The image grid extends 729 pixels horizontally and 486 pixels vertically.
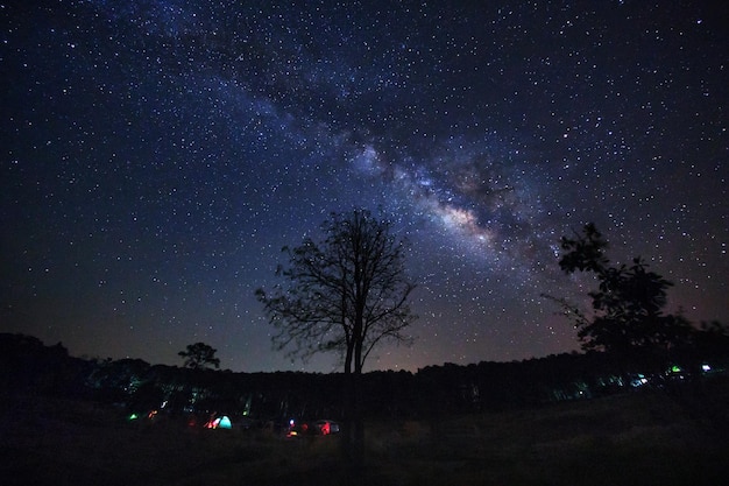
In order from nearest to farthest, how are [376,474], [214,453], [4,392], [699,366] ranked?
[699,366]
[376,474]
[214,453]
[4,392]

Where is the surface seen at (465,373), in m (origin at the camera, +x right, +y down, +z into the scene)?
(15.07, 19.51, 54.88)

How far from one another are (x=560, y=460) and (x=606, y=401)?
3268 centimetres

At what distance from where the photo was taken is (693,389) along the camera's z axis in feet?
33.8

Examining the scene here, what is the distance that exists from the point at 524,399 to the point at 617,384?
12.0m

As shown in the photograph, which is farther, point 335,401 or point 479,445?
point 335,401

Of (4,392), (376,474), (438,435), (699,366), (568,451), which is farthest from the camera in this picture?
(4,392)

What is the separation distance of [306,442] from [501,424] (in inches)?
833

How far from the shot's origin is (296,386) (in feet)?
197

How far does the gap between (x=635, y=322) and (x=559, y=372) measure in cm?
4837

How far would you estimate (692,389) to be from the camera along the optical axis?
10367mm

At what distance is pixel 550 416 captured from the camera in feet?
128

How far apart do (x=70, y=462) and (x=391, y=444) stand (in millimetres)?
20340

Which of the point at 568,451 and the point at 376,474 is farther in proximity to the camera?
the point at 568,451

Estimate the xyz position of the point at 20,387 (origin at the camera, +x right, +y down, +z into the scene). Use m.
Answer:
(-46.99, 19.72, 50.09)

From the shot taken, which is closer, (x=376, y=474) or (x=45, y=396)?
(x=376, y=474)

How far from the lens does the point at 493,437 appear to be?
101 ft

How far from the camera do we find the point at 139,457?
21.2 m

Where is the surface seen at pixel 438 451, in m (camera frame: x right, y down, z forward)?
(4.85, 13.66, 24.05)

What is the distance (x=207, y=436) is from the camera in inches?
1221

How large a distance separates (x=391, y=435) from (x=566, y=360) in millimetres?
32566

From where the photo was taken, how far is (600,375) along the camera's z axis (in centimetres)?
4900

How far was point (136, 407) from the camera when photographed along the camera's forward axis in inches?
1881
